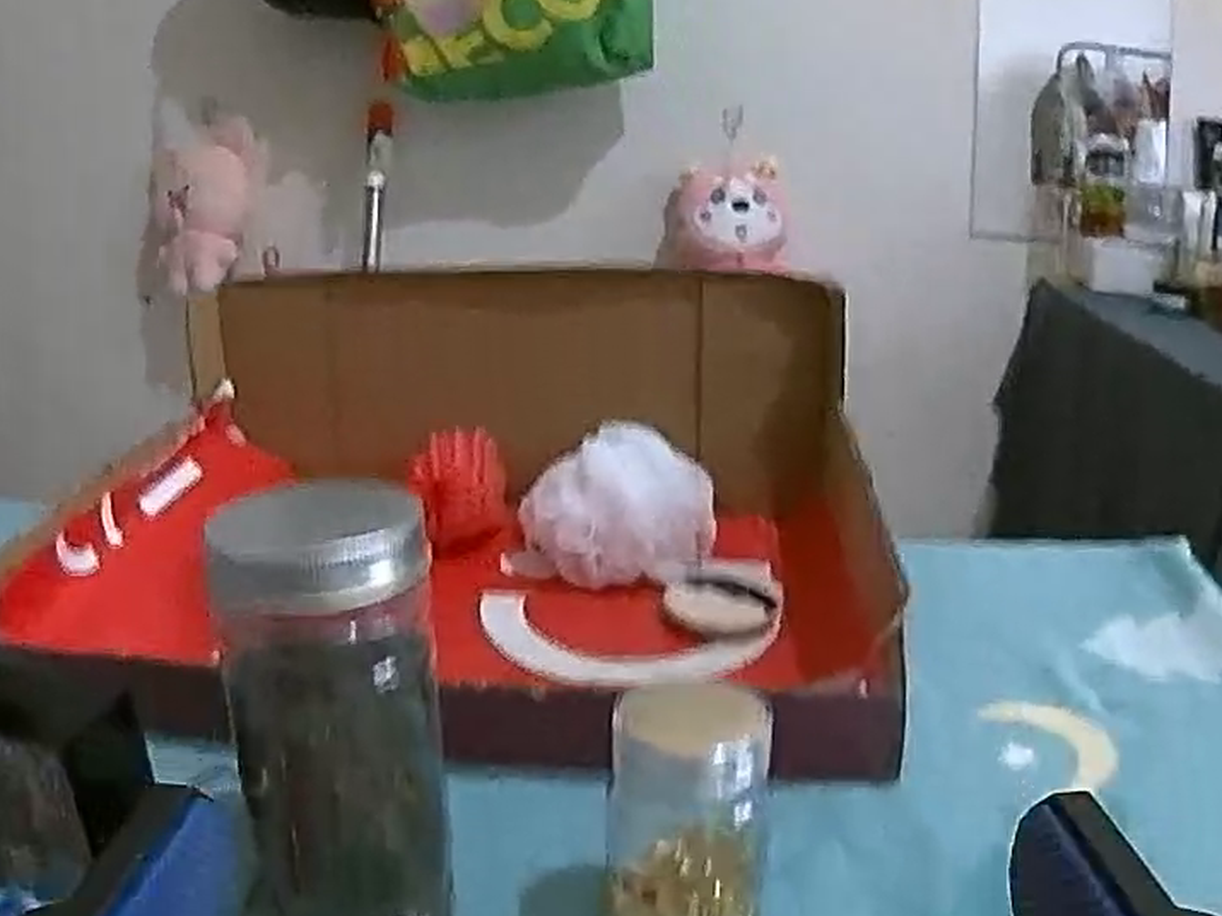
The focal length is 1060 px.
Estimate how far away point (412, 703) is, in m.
0.262
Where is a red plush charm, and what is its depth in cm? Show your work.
Pixel: (457, 474)
Edge pixels: (440, 432), (483, 540)
Apparent size = √((483 − 440)² + (540 − 432)²) = 116 px
Real size ≈ 5.9 cm
Distance from the camera = focal length × real size ÷ apparent size = 1060 × 5.9 ÷ 116 = 53.9 cm
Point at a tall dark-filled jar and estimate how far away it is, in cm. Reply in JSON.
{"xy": [315, 573], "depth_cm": 23.3}
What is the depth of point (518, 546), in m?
0.554
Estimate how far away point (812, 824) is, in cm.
33.7
